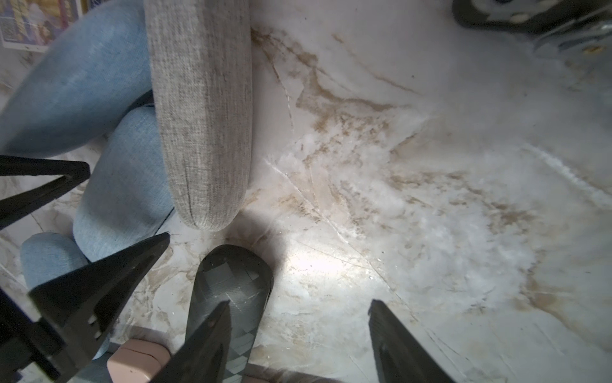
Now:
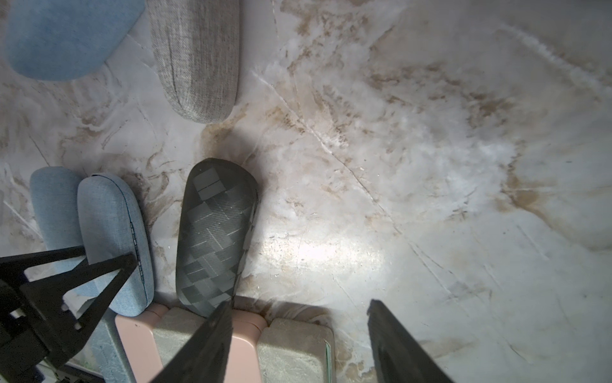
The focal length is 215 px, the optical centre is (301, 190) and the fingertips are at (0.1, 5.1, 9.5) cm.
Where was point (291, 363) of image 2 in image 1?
out of view
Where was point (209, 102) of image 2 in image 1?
[225, 216]
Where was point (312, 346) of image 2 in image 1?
out of view
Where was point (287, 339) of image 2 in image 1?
out of view
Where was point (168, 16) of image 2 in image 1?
[185, 150]
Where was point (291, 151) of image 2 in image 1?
[305, 237]
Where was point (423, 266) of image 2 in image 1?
[440, 351]
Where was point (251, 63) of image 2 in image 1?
[264, 152]
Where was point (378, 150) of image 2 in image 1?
[397, 245]
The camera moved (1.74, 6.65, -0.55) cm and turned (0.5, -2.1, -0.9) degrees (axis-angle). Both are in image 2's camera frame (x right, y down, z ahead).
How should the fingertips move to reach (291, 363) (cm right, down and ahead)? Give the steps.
Same point in image 1: out of view, so can't triangulate
Depth ≈ 19.6 cm
Right of the camera ≈ -0.9 cm
Down from the camera ≈ 14.6 cm
Offset = (right, down, depth) - fingertips = (-0.9, 14.6, 19.6) - (0.1, 5.1, 9.5) = (-1.0, 9.5, 10.1) cm
Would closing now pinch that exact spot? no
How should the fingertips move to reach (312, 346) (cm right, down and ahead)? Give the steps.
Same point in image 1: out of view, so can't triangulate
Depth ≈ 19.4 cm
Right of the camera ≈ 1.0 cm
Down from the camera ≈ 13.1 cm
Offset = (right, down, depth) - fingertips = (1.0, 13.1, 19.4) - (0.1, 5.1, 9.5) = (0.9, 8.0, 9.9) cm
Would closing now pinch that exact spot? no
